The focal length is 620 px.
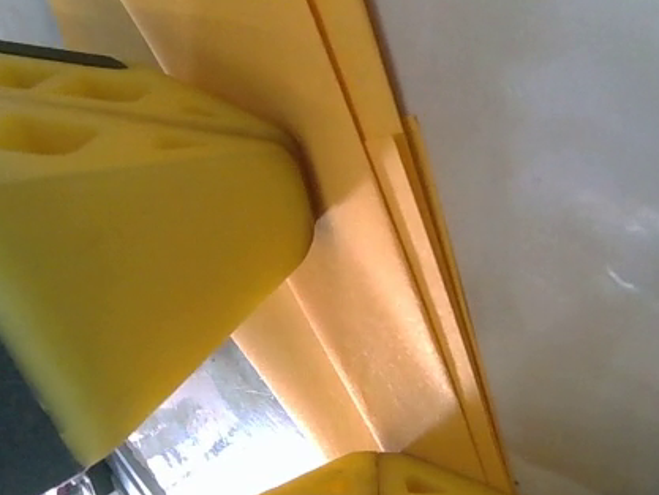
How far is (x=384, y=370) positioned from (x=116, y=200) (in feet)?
0.135

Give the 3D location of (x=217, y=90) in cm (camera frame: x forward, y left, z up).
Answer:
(9.2, 1.6, 2.3)

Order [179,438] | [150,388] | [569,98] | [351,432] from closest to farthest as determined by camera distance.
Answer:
[569,98], [150,388], [351,432], [179,438]

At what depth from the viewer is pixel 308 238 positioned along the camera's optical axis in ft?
0.269

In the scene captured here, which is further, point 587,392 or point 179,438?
point 179,438

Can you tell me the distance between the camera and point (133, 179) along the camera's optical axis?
64 mm

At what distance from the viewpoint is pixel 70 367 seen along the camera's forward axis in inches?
2.51

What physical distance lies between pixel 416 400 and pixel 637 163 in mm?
45

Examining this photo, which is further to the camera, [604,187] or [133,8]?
[133,8]

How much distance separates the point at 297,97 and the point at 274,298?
39mm

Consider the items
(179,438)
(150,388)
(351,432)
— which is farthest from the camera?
(179,438)

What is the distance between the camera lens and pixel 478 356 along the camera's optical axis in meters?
0.070

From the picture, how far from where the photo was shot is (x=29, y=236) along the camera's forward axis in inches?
2.29

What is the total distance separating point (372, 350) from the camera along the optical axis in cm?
8.4

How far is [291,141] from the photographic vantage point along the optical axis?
8.0 centimetres

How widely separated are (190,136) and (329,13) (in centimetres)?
2.2

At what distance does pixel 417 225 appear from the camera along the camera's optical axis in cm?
6.8

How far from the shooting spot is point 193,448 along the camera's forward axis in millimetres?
182

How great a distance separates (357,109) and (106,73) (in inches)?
1.72

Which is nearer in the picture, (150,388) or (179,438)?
(150,388)

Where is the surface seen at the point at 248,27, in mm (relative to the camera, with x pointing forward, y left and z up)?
(79, 10, 28)

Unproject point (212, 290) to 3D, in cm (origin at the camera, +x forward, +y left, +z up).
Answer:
(7.3, 1.3, -0.5)
